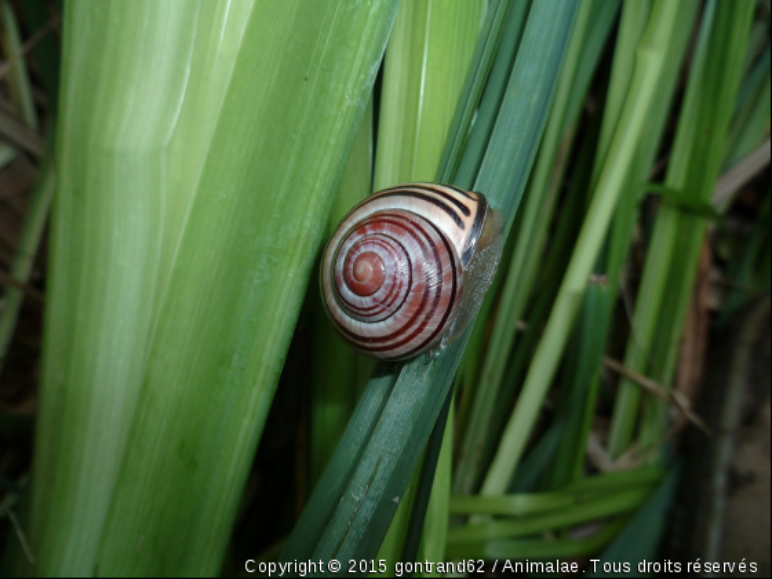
please estimate depth for the snail shell
Measure in millimetres. around 64 mm
the snail shell how wide
Measure in millimetres. around 21 mm
